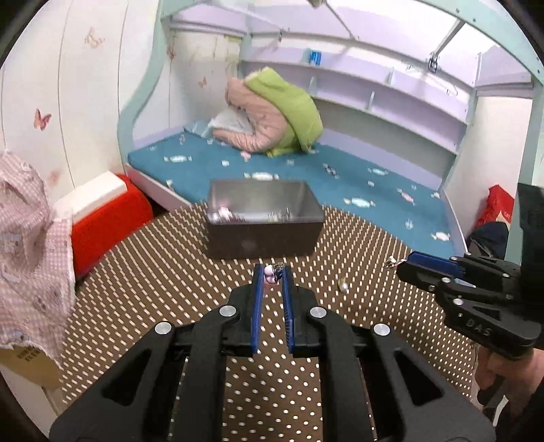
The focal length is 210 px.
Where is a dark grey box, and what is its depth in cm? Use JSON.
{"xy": [276, 223], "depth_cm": 23.9}
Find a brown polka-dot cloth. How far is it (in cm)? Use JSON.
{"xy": [159, 275], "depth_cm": 23.1}
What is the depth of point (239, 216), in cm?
33.3
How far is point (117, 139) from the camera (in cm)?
97.8
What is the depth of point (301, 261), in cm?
28.2
